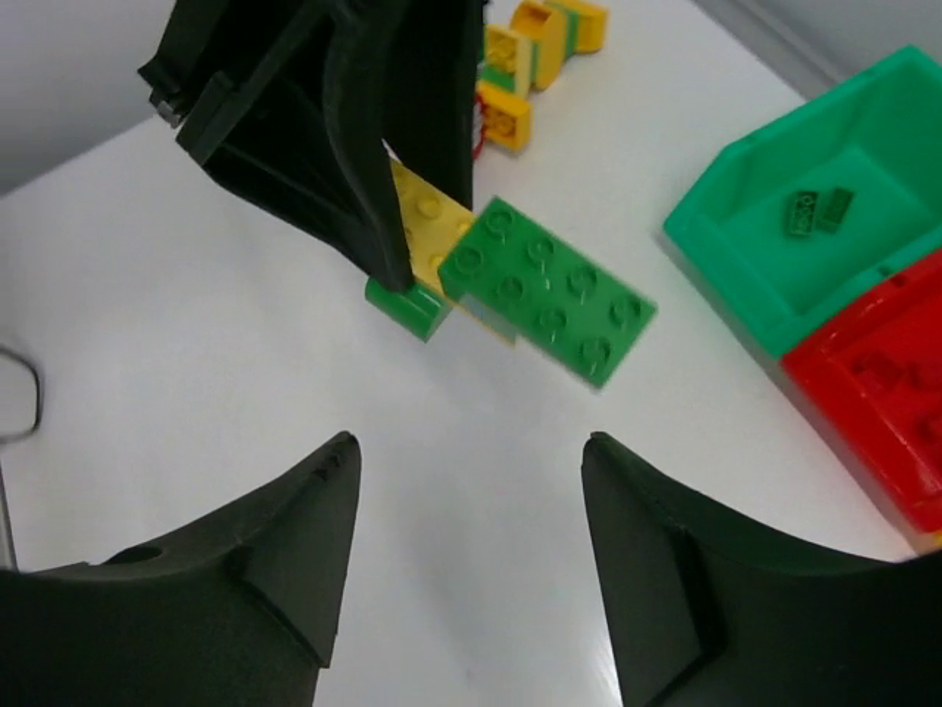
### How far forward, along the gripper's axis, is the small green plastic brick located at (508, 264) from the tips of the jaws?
I'd say 6.1 centimeters.

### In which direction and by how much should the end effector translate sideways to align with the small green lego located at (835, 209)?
From here, 25.5 centimeters right.

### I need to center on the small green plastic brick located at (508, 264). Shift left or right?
That's right.

